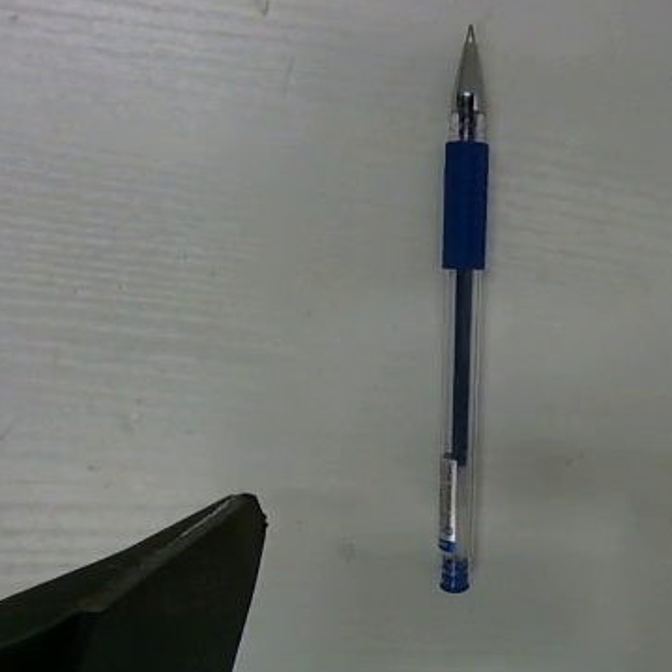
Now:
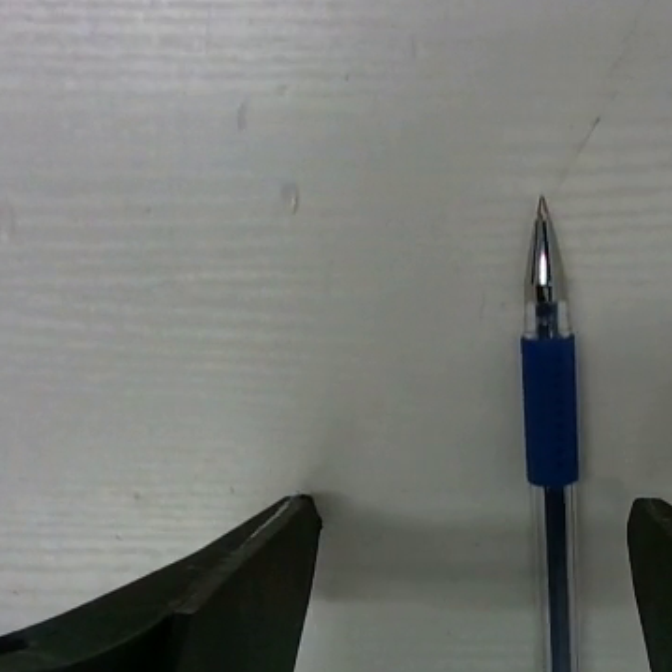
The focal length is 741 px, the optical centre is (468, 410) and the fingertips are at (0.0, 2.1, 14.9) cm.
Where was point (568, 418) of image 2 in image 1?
[479, 212]
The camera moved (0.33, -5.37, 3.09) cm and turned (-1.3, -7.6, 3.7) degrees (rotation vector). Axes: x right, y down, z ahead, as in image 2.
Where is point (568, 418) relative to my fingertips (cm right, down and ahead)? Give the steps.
In image 1: (479, 212)
Lens distortion: small
Without the rotation = (479, 212) rotated by (1.3, 7.6, -3.7) degrees = (565, 188)
Parallax in y = 188 - 418 = -230 px
Pixels from centre = 188 - 410 = -222 px
Depth = (focal length · move down - pixels from centre · move ahead) / parallax = (741 · (-5.37) - (-222) · 3.09) / (-230) = (-3979.17 - (-685.98)) / (-230) = -3293.19 / (-230) = 14.3 cm
Right of the camera = (x - centre x) · depth / focal length = (568 - 468) · 14.3 / 741 = 1.9 cm
Down from the camera = (y - centre y) · depth / focal length = (418 - 410) · 14.3 / 741 = 0.2 cm
From the fingertips = (right, down, depth) - fingertips = (1.9, 0.2, 14.3) - (0.0, 2.1, 14.9) = (1.9, -1.9, -0.6) cm
Between the fingers? maybe
